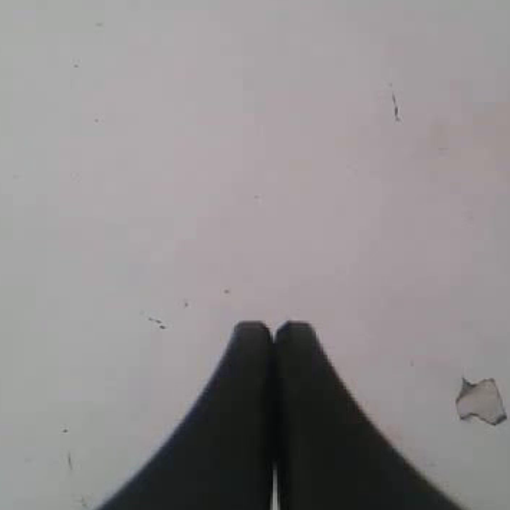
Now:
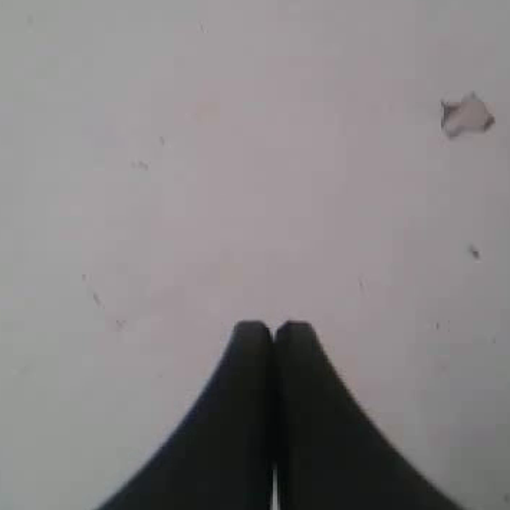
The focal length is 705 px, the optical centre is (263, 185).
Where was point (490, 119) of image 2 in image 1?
[503, 416]
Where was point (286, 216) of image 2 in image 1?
hidden
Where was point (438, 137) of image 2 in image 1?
[451, 411]
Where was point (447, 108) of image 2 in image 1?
[466, 384]
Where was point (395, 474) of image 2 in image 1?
on the gripper
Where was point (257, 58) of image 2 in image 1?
[301, 251]
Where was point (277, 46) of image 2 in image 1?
[322, 247]
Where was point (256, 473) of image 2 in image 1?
on the gripper
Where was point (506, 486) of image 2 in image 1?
out of view
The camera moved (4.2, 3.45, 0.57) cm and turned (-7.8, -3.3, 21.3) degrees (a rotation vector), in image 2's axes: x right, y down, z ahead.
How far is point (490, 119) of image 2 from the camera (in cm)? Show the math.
Same point in image 1: (503, 416)
Lens distortion: small
Corrected for the turn = (503, 416) rotated by (7.8, 3.3, -21.3) degrees = (592, 211)
Disparity in x = 592 − 490 = 102 px
Pixels from centre = 592 − 263 = 329 px
Depth = (focal length × move right − pixels from centre × move ahead) ÷ disparity = (705 × 4.2 − 329 × 0.57) ÷ 102 = (2961 − 187.53) ÷ 102 = 2773.47 ÷ 102 = 27.2 cm
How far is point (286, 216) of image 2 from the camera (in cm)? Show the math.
Same point in image 1: hidden, so can't triangulate
Estimated depth ≈ 26.7 cm
